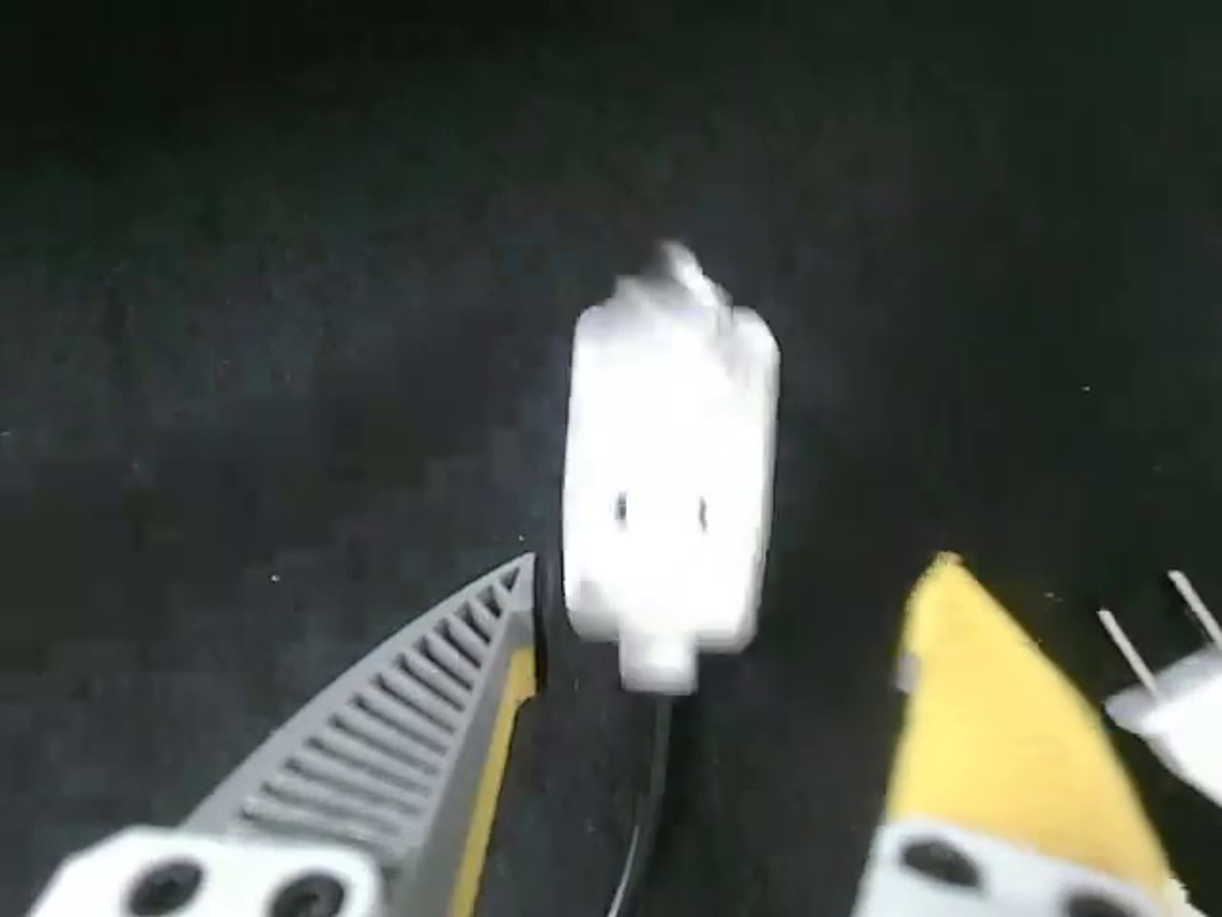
Please report the distance between the lens and the white outlet socket seen at (671, 469). Answer in millimeters. Digits only.
124
Test: the white outlet socket seen at (671, 469) width greater than 14 mm? Yes or no?
yes
How long do you think the white outlet socket seen at (671, 469) is (millimeters)? Digits only.
72
